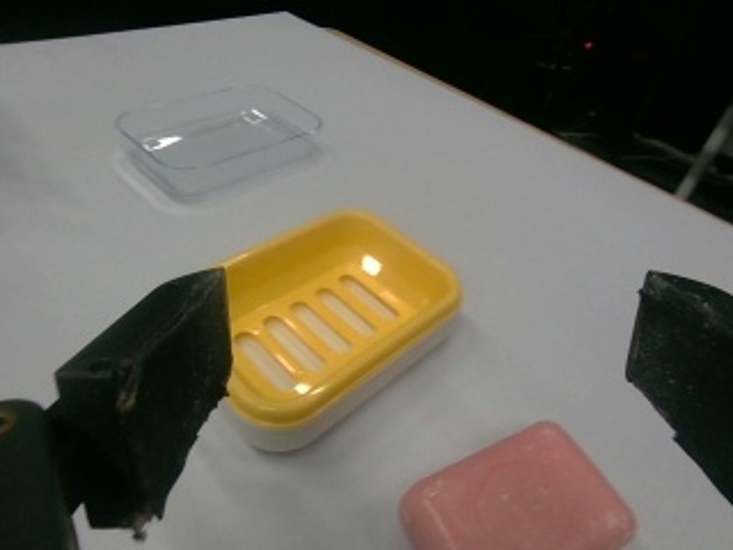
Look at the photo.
The range from the camera to point x=145, y=28 is 62.7 cm.
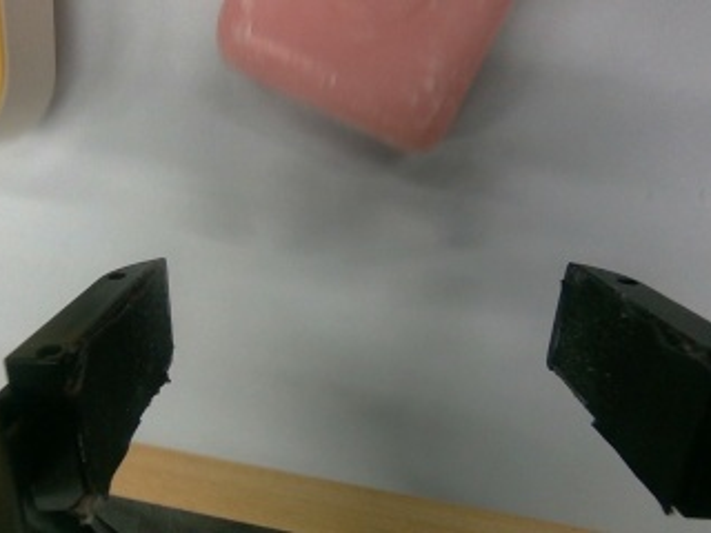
The range from the camera to point x=49, y=167 is 13.1 cm.
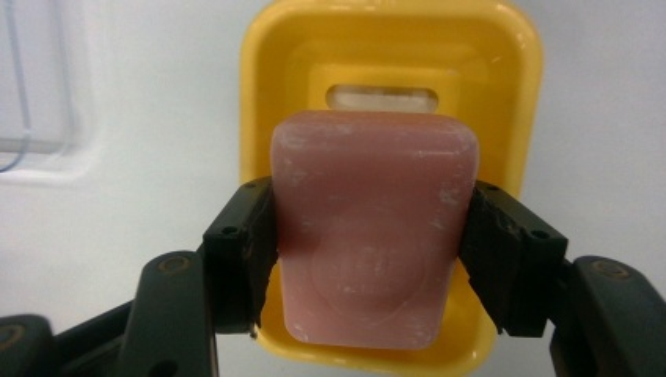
The range from the camera to point x=413, y=96 is 12.9 cm.
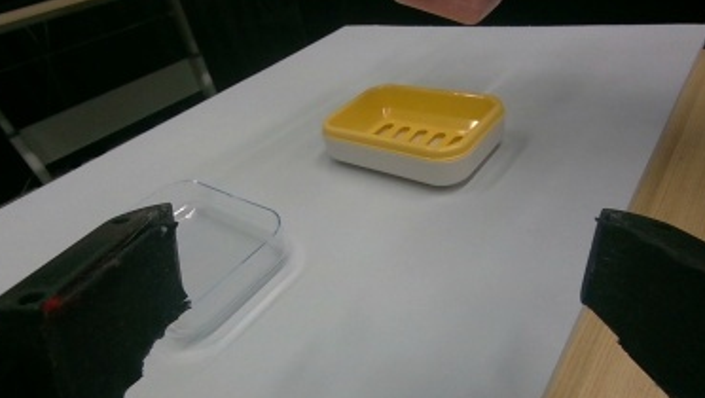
The range from the camera to point x=162, y=173 is 41.1 cm.
